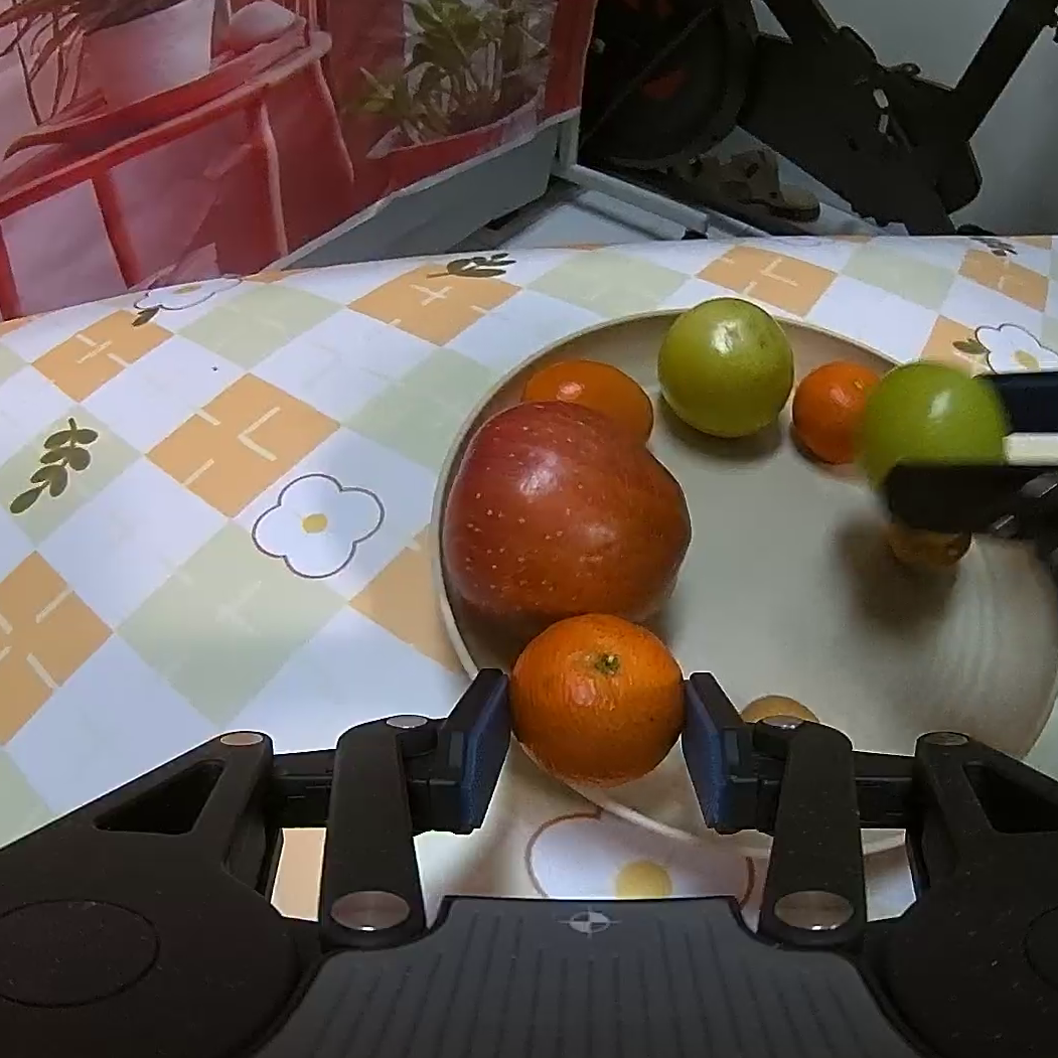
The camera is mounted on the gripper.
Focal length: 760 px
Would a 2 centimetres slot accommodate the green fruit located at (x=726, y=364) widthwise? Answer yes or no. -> No
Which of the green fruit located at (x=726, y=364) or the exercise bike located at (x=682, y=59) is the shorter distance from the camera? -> It looks like the green fruit is nearer.
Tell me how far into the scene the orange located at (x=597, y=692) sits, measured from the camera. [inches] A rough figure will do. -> 6 inches or so.
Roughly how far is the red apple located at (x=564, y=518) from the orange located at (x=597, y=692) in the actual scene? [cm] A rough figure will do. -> They're about 4 centimetres apart.
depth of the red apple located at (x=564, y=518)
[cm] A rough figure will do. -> Approximately 17 centimetres.
